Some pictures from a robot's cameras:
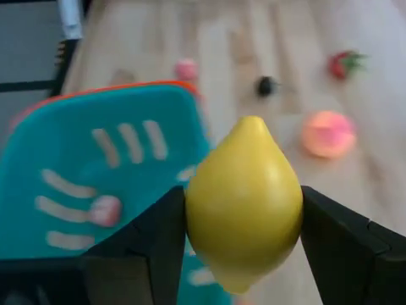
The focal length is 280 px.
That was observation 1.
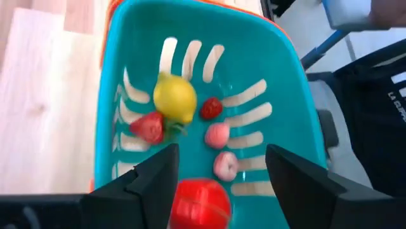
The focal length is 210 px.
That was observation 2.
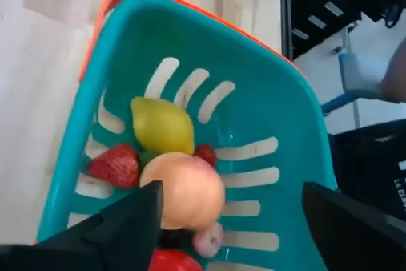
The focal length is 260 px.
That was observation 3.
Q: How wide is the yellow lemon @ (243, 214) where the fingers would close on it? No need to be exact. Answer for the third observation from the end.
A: Just about 0.04 meters.
